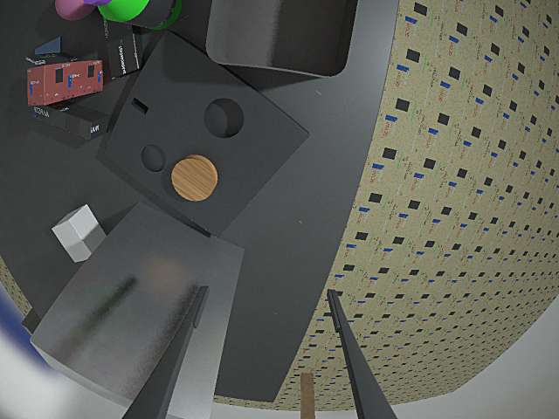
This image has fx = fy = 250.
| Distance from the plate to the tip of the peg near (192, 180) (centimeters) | 1.3 cm |
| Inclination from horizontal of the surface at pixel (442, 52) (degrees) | 0° |
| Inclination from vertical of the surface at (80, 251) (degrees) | 90° |
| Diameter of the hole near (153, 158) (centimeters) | 3.4 cm |
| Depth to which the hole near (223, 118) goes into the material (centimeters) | 1.6 cm |
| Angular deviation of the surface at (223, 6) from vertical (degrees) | 0° |
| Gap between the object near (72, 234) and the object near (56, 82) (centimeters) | 17.6 cm |
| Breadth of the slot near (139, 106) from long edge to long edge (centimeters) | 0.9 cm |
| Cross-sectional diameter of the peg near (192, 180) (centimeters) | 4.9 cm |
